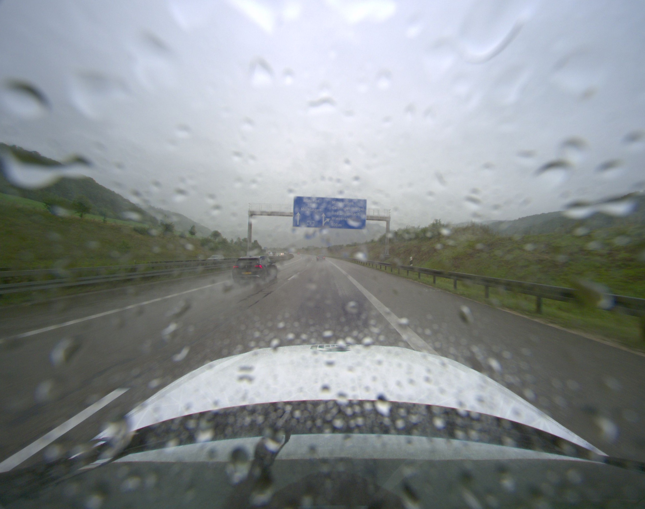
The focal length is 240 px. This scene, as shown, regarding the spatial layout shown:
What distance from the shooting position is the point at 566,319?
210 inches

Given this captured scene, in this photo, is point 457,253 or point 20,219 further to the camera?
point 20,219

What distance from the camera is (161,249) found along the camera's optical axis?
177ft

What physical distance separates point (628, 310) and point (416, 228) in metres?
39.6

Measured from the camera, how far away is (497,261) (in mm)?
14011

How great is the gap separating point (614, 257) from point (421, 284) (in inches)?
256

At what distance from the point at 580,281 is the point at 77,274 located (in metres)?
20.3

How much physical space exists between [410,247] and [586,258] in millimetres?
25214

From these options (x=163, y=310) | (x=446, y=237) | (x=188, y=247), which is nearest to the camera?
(x=163, y=310)

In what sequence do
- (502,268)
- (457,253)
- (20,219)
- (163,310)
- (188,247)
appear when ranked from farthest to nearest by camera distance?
(188,247) → (20,219) → (457,253) → (502,268) → (163,310)

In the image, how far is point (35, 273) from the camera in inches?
352

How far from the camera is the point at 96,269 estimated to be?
11.3 meters

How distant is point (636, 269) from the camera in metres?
7.54

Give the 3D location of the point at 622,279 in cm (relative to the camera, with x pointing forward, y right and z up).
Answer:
(751, 921, -81)

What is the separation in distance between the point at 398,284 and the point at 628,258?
7.59m

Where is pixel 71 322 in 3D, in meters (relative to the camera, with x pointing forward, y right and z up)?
(5.89, -6.24, -1.67)

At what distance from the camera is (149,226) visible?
59359 mm

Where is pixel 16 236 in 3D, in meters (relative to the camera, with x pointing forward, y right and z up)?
(29.26, -37.62, 2.00)

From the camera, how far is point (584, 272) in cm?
880

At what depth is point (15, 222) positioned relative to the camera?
32.2 metres

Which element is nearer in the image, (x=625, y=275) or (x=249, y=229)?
(x=625, y=275)

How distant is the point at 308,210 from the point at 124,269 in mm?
25688

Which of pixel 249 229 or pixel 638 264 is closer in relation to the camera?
pixel 638 264
